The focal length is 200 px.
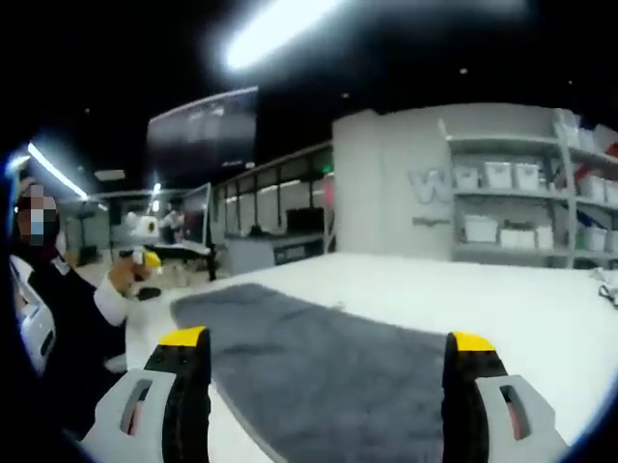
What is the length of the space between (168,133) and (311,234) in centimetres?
240.6

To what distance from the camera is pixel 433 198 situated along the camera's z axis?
2.326 meters

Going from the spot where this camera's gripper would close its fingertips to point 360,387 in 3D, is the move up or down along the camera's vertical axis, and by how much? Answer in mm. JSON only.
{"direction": "down", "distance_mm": 143}

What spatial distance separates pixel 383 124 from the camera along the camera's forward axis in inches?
100.97

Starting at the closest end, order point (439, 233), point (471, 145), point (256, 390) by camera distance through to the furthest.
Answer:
1. point (256, 390)
2. point (471, 145)
3. point (439, 233)

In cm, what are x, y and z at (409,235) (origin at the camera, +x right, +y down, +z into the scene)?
(116.5, -5.2, 256.3)

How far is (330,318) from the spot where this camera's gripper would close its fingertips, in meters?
0.332

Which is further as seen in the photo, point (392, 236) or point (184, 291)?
point (392, 236)

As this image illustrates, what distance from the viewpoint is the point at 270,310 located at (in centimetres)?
48.2

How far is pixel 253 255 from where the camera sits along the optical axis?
249.7 cm

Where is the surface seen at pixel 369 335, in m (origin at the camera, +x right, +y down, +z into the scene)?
(0.090, 0.183, 0.357)

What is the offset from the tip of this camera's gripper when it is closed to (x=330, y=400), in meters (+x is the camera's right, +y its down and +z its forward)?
(-0.001, 0.145, 0.070)

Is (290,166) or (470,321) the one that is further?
(290,166)

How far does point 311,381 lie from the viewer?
0.237 meters

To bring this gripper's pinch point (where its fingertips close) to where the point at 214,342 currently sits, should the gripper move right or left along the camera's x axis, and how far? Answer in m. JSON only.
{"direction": "left", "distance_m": 0.215}

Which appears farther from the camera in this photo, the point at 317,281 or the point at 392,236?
the point at 392,236

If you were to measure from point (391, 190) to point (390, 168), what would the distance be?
1.042ft

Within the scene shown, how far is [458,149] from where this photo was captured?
184.9 cm

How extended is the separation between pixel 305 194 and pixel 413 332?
404.3cm

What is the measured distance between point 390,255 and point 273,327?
2.560 m

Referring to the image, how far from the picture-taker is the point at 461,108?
6.056ft

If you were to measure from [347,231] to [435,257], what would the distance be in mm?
1272

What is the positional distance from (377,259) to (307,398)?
926 mm

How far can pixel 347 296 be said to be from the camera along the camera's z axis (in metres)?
0.571

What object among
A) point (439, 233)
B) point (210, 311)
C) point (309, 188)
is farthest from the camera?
point (309, 188)

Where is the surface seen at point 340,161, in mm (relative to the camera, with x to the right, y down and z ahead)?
(264, -1149, 2853)

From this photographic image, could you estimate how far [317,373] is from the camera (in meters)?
0.254
